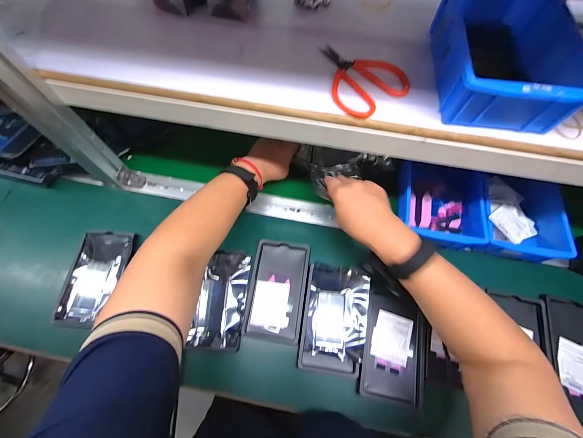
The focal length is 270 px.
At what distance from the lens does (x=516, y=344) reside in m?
0.291

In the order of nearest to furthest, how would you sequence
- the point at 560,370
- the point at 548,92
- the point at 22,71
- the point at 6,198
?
the point at 548,92, the point at 22,71, the point at 560,370, the point at 6,198

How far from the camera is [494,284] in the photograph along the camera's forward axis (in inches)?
20.36

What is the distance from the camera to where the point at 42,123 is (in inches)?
14.77

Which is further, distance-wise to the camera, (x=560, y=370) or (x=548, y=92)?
(x=560, y=370)

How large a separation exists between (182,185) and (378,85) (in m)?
0.403

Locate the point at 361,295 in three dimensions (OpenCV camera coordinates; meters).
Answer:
(0.113, 0.124, 0.443)

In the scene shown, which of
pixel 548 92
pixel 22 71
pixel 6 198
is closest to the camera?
pixel 548 92

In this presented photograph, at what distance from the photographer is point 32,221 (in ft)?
1.636

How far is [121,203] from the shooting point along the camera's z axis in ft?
1.819

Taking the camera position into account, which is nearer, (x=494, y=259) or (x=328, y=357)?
(x=328, y=357)

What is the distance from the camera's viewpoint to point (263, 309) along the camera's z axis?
1.471 feet

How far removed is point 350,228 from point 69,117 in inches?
17.22

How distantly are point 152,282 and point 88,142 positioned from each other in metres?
0.313

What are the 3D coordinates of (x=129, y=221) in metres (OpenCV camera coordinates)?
(-0.313, 0.005, 0.529)

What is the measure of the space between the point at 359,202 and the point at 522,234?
0.308m

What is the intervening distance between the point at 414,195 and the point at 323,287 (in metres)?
0.245

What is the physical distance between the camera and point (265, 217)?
0.519 m

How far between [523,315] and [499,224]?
0.507 feet

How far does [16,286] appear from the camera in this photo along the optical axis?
0.446 m

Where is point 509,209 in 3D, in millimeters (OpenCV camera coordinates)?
(382, -17, 480)

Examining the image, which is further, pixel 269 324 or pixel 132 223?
pixel 132 223

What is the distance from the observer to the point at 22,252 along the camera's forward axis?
1.556ft
